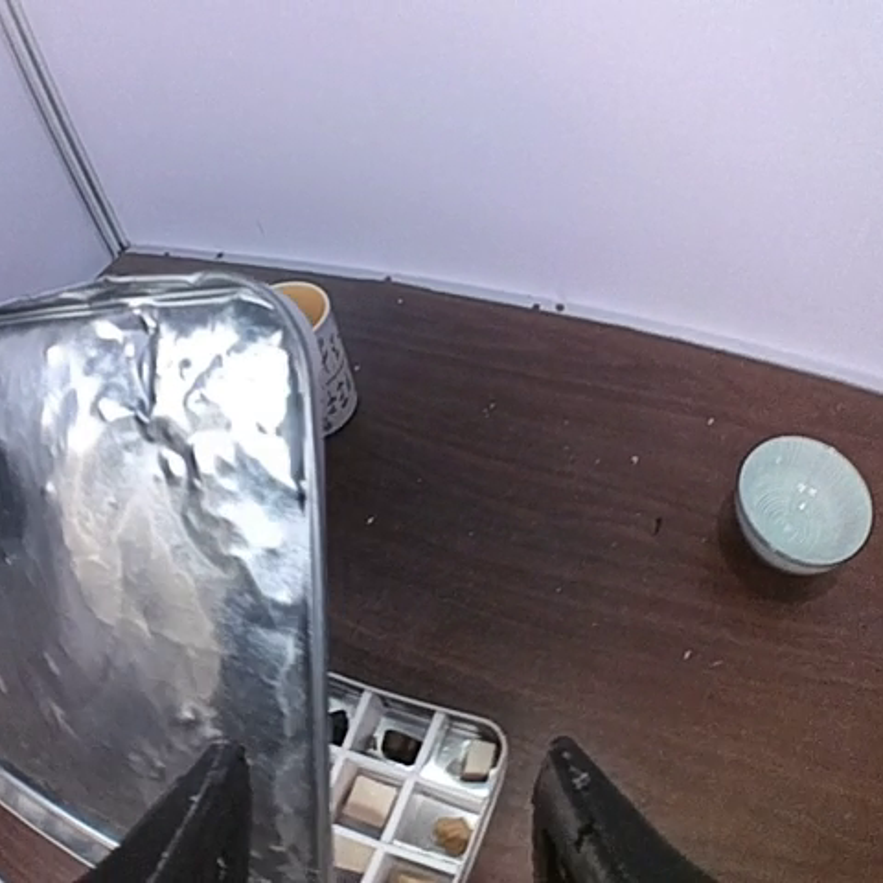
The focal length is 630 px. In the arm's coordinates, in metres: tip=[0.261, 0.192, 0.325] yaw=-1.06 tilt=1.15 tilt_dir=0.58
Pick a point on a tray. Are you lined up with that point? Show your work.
Tray: at (431, 790)
Where the gripper would land, going straight down: (471, 855)
Gap right in the image: about -0.020 m
Gap up in the image: about 0.041 m
Image right, in the arm's axes = (cos(yaw), sin(yaw)) = (cos(-1.06), sin(-1.06)) = (0.489, -0.872)
Image up, in the arm's axes = (-sin(yaw), cos(yaw)) = (0.872, 0.489)
Move = gap right * image right + gap up * image up = -0.020 * (0.489, -0.872) + 0.041 * (0.872, 0.489) = (0.026, 0.037) m
Target = tip + move = (0.261, 0.192) + (0.026, 0.037) = (0.287, 0.229) m
Distance to move = sqrt(0.026^2 + 0.037^2) = 0.045 m
Lined up (within 0.02 m)? 0.045 >= 0.02, so no
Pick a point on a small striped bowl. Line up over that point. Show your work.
Small striped bowl: at (802, 497)
Where the gripper would land, going straight down: (471, 855)
Gap right in the image: about 0.278 m
Gap up in the image: about 0.212 m
Image right, in the arm's axes = (cos(yaw), sin(yaw)) = (cos(-1.06), sin(-1.06)) = (0.489, -0.872)
Image up, in the arm's axes = (-sin(yaw), cos(yaw)) = (0.872, 0.489)
Move = gap right * image right + gap up * image up = 0.278 * (0.489, -0.872) + 0.212 * (0.872, 0.489) = (0.321, -0.139) m
Target = tip + move = (0.261, 0.192) + (0.321, -0.139) = (0.582, 0.053) m
Distance to move = sqrt(0.321^2 + (-0.139)^2) = 0.350 m
Already lined up (within 0.02 m)? 0.350 >= 0.02, so no
